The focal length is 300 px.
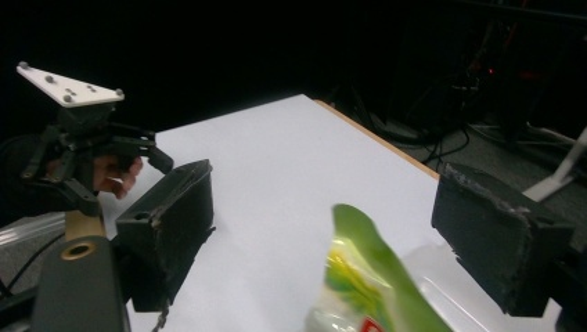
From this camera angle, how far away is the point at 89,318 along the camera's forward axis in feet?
0.145

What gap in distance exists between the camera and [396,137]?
1.712 metres

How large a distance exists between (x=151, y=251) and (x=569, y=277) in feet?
0.280

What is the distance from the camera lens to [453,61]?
1.474 meters

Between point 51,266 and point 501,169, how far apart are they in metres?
1.901

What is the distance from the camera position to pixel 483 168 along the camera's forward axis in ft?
5.191

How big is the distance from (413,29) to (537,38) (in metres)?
0.768

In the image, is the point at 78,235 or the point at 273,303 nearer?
the point at 273,303

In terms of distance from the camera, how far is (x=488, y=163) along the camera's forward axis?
1610 mm

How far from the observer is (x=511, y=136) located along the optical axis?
1726 mm

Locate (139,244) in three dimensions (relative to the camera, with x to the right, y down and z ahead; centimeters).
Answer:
(-3.2, 1.6, 6.2)

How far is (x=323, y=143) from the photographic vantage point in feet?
2.024

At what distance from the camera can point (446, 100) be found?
5.298ft

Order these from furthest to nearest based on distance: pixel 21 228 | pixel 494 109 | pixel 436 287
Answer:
pixel 494 109 > pixel 21 228 > pixel 436 287

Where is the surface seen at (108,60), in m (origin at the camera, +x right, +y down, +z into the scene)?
(-0.437, -0.251, 0.709)

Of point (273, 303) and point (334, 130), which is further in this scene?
point (334, 130)

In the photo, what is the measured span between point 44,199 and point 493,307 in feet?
1.745
